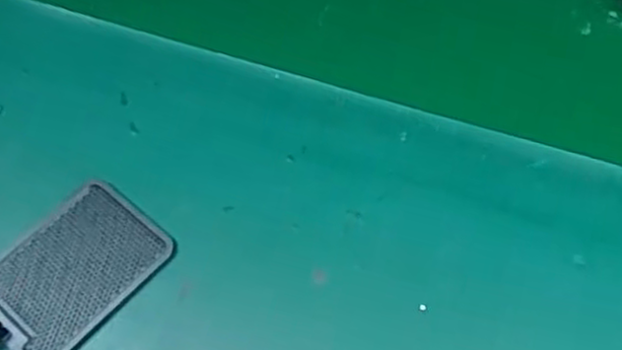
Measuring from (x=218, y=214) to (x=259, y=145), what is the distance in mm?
54

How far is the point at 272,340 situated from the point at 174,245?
0.292 ft

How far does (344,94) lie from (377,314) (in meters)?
0.152

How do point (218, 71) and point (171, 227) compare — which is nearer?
point (171, 227)

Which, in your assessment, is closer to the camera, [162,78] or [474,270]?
[474,270]

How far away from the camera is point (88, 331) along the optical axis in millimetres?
452

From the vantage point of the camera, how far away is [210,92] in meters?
0.520

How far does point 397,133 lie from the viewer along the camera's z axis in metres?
0.477

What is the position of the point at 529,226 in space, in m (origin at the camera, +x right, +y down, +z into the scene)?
(0.133, 0.032, 0.428)

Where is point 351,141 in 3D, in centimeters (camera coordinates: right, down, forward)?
(2.8, -2.2, 48.2)

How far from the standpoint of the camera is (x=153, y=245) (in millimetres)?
469

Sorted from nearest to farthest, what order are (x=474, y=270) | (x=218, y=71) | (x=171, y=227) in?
(x=474, y=270) → (x=171, y=227) → (x=218, y=71)

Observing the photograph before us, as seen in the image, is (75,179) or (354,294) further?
(75,179)

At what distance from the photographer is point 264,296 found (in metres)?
0.439

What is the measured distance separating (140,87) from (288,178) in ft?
0.417

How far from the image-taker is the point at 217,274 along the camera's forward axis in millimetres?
452

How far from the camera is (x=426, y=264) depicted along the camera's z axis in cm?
42.9

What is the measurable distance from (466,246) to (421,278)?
0.033 meters

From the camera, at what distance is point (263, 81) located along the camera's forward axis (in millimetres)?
516

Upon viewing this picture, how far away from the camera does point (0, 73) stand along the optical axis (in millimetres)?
559

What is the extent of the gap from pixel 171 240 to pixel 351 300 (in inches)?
4.68

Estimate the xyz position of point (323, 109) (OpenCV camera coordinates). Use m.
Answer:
(0.011, -0.043, 0.493)

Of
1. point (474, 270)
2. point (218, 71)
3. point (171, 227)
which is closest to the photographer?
point (474, 270)
